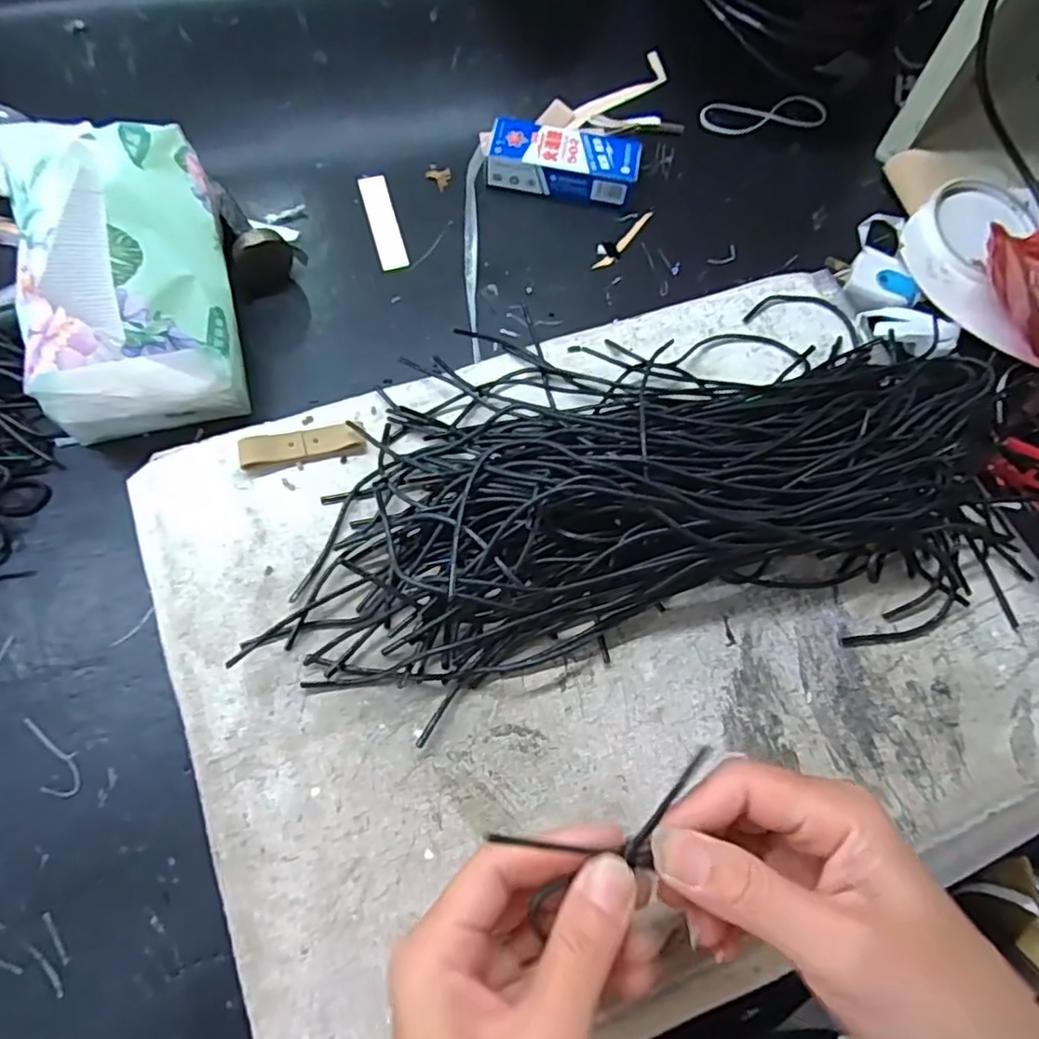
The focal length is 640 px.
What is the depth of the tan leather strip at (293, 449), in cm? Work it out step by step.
Edge pixels: (237, 455), (363, 438)
Actual size ~ 6.4 cm
Apparent size = sqrt((363 - 237)**2 + (455 - 438)**2) = 127 px
Depth = focal length * actual size / apparent size = 640 * 6.4 / 127 = 32.3 cm
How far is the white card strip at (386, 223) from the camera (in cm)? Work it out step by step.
Edge pixels: (369, 176), (396, 270)
Actual size ~ 6.7 cm
Apparent size = sqrt((396 - 369)**2 + (270 - 176)**2) = 98 px
Depth = focal length * actual size / apparent size = 640 * 6.7 / 98 = 43.8 cm
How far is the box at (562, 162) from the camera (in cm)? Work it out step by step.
Edge pixels: (487, 151), (638, 176)
Actual size ~ 10.8 cm
Apparent size = sqrt((638 - 487)**2 + (176 - 151)**2) = 153 px
Depth = focal length * actual size / apparent size = 640 * 10.8 / 153 = 45.2 cm
